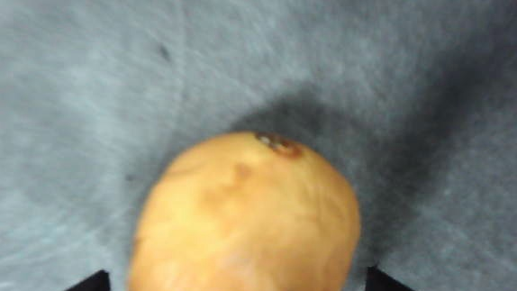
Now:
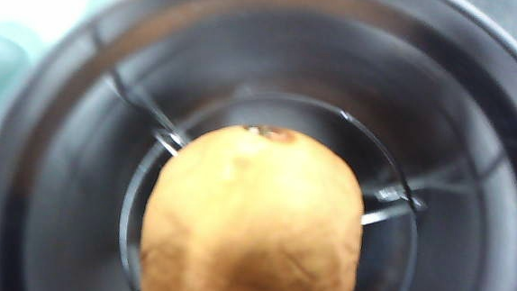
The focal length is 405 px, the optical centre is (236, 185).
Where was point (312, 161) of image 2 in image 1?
moved
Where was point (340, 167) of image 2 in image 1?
moved
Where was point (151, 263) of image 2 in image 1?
moved
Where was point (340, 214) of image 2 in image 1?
moved
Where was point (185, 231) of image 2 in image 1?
moved
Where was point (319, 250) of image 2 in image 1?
moved
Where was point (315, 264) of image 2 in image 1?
moved
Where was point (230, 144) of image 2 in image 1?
moved
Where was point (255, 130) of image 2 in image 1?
moved
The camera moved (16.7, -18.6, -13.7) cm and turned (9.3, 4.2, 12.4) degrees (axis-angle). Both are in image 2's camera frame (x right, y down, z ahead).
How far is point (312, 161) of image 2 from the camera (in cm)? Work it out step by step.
Same point in image 1: it moved, so can't triangulate
Depth ≈ 7.9 cm
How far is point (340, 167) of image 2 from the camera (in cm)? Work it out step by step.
Same point in image 1: it moved, so can't triangulate
Depth ≈ 8.4 cm
